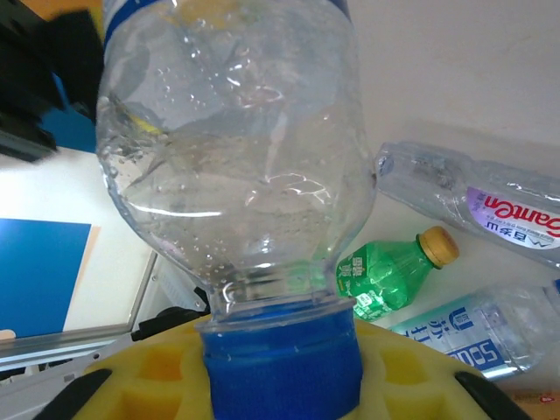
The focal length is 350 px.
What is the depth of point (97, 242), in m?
0.60
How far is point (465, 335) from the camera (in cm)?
23.0
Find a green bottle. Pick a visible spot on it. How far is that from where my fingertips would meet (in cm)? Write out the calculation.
Where the fingertips would meet: at (283, 333), depth ~ 9.4 cm
Green bottle: at (383, 275), depth ~ 27.9 cm
Forward = object depth - fingertip depth = 27.9 - 9.4 = 18.5 cm
Right of the fingertips ~ 8.4 cm
Down from the fingertips ~ 1.9 cm
Distance = sqrt(forward**2 + right**2 + down**2) = sqrt(18.5**2 + 8.4**2 + 1.9**2) = 20.4 cm
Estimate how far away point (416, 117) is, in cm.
32.8
